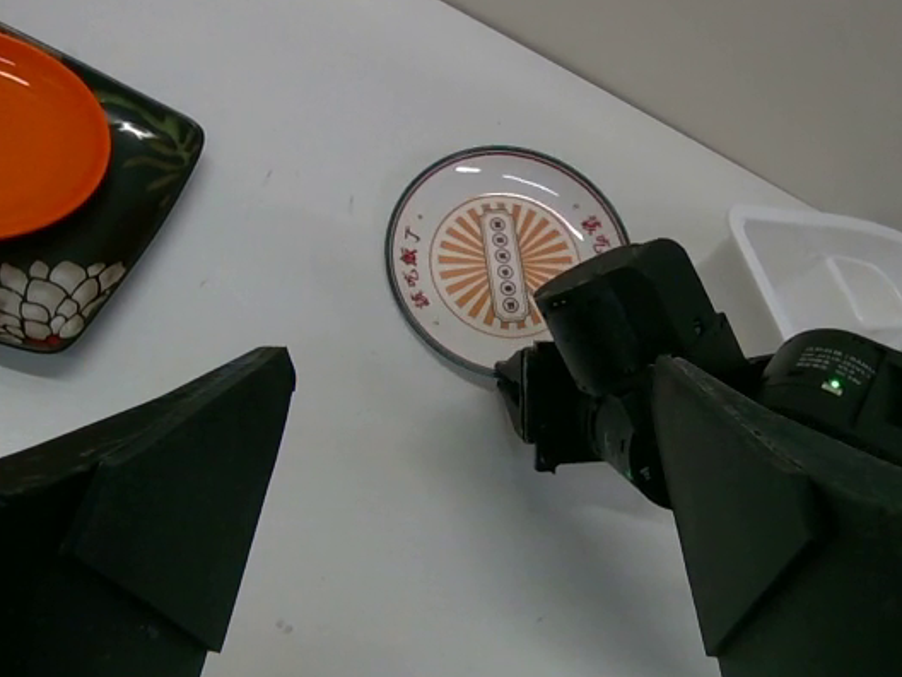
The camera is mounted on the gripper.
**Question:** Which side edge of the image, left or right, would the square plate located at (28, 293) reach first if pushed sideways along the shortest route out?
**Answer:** left

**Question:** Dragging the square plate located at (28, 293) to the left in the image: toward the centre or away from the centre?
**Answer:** away from the centre

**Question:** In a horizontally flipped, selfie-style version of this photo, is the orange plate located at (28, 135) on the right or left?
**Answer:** right

